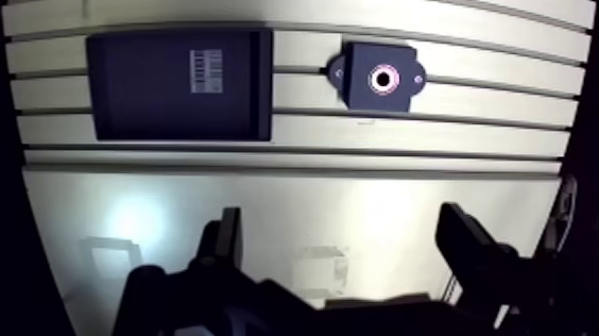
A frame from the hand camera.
the counter at (298, 131) depth from viewpoint: 49.0 cm.
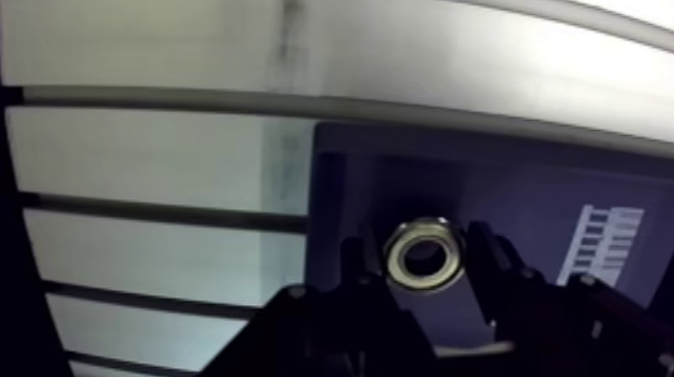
the point at (173, 198) depth from viewpoint: 19.2 cm.
